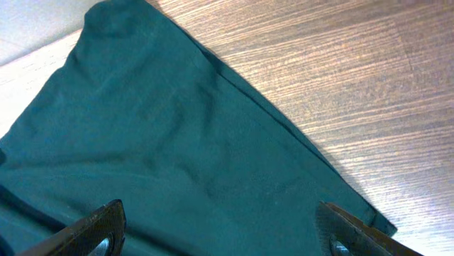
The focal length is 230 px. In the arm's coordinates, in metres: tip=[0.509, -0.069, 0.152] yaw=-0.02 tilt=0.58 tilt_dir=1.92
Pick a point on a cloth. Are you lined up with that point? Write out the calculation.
Cloth: at (178, 150)
Going straight down, the gripper lands at: (259, 174)
Error right in the picture ≈ -0.098 m
Error up in the picture ≈ 0.026 m
Picture right, in the arm's axes = (cos(yaw), sin(yaw)) = (cos(-0.02), sin(-0.02)) = (1.000, -0.020)
Picture up, in the arm's axes = (-sin(yaw), cos(yaw)) = (0.020, 1.000)
Move = error right × picture right + error up × picture up = -0.098 × (1.000, -0.020) + 0.026 × (0.020, 1.000) = (-0.097, 0.028) m
New position = tip + move = (0.509, -0.069) + (-0.097, 0.028) = (0.412, -0.041) m
Length of the move = √((-0.097)² + 0.028²) = 0.101 m
Lined up (within 0.02 m)? 0.101 ≥ 0.02, so no
